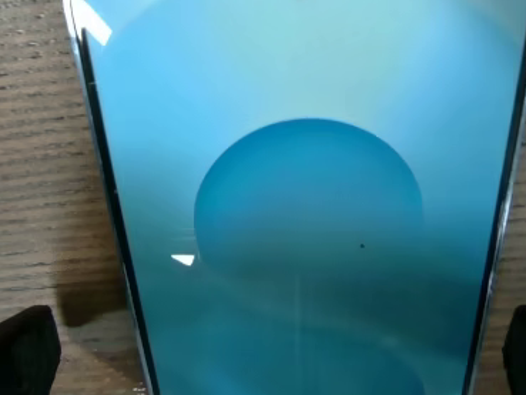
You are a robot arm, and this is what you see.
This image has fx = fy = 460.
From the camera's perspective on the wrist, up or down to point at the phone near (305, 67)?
Up.
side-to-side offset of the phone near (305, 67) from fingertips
Right 0.4 cm.
